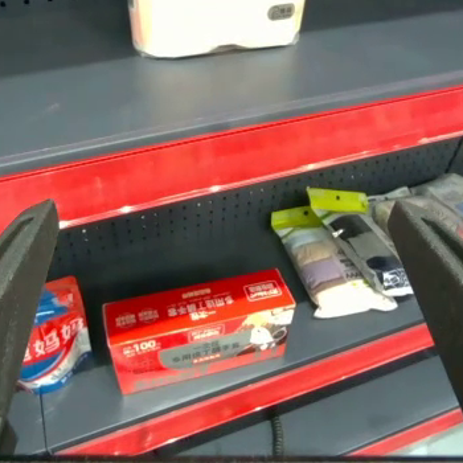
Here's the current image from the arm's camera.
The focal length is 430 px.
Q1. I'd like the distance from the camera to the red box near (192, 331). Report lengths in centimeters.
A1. 51.8

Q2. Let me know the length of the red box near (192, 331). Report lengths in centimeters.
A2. 22.9

